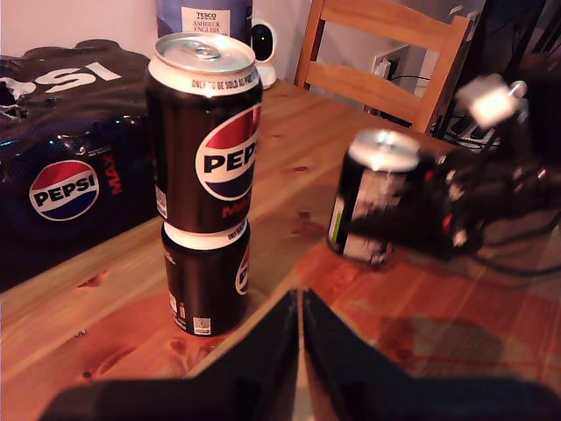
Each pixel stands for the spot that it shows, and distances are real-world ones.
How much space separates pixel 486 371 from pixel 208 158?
29.0 cm

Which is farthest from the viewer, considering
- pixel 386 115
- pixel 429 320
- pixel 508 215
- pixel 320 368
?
pixel 386 115

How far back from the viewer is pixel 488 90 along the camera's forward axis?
11.55 inches

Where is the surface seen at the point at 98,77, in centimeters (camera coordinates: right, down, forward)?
(-21.1, -15.5, 44.8)

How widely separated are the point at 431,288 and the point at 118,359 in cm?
29.6

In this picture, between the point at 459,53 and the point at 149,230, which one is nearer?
the point at 149,230

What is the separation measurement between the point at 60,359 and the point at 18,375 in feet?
0.09

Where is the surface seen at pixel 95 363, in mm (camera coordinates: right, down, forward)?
(-147, 115, 308)

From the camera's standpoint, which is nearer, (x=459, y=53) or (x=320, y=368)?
(x=320, y=368)

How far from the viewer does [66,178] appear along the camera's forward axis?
0.35 m

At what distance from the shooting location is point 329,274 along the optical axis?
0.41 metres

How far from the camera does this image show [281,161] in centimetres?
57.5

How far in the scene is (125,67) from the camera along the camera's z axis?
1.573 ft

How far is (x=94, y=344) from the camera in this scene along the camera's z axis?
0.32 metres

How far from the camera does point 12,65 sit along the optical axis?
44.8cm

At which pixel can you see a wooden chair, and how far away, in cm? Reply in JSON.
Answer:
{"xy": [377, 61], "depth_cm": 138.2}

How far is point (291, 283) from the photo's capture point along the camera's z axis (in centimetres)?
39.1

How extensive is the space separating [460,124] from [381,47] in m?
0.46
